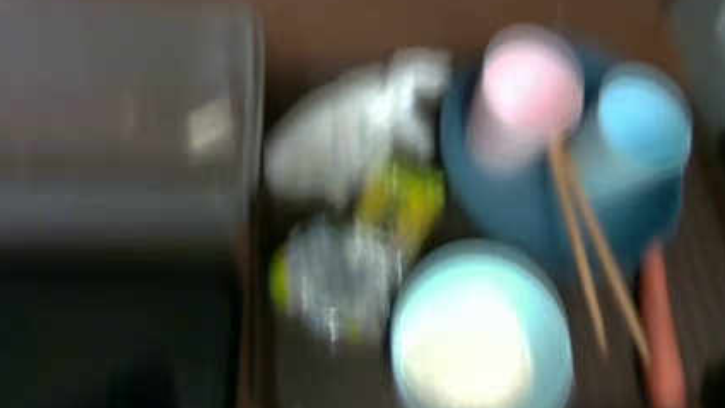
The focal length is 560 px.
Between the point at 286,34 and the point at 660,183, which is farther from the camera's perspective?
the point at 286,34

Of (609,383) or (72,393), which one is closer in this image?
(72,393)

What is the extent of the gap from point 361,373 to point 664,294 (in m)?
0.236

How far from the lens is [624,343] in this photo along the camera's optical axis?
1.333ft

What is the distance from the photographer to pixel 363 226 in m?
0.420

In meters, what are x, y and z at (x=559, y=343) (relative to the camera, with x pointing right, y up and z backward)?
(0.132, -0.094, -0.360)

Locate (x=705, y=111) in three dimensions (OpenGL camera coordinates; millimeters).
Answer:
(328, 88, -489)

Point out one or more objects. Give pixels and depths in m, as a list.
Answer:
- black tray [58, 306]: 0.380 m

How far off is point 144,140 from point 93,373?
163 millimetres

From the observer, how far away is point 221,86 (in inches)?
17.82

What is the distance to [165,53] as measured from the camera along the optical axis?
0.453 m

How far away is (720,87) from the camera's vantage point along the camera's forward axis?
0.471 meters

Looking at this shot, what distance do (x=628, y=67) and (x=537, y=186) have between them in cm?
18.3

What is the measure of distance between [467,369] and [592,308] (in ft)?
0.360

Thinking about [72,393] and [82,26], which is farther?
[82,26]

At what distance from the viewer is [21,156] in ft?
1.364

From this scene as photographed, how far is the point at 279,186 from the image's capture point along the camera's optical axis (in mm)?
423

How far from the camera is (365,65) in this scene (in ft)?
1.576
